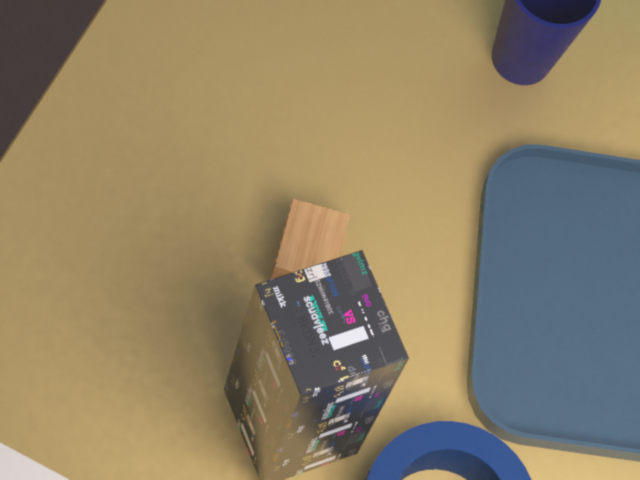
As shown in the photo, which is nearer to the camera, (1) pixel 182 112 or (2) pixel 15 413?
(2) pixel 15 413

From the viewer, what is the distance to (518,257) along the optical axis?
139.6cm

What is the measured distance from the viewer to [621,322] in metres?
1.39

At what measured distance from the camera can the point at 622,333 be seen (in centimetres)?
138.5

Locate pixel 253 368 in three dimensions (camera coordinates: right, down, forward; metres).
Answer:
(-0.041, 0.080, 1.223)

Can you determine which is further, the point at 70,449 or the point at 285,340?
the point at 70,449

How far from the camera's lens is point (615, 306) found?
1.39 m

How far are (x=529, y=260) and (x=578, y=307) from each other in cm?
4.8

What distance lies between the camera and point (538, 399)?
1.36m

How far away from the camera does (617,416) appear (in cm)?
136.0

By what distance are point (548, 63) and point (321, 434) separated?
351 millimetres

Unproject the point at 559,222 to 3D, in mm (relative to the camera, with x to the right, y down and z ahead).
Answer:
(172, -13, 1412)

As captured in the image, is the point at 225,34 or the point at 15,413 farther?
the point at 225,34

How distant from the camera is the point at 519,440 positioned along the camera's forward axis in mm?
1337

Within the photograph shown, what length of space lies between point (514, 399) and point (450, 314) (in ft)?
0.25

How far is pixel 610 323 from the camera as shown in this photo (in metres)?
1.39

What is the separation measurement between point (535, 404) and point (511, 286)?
0.288ft
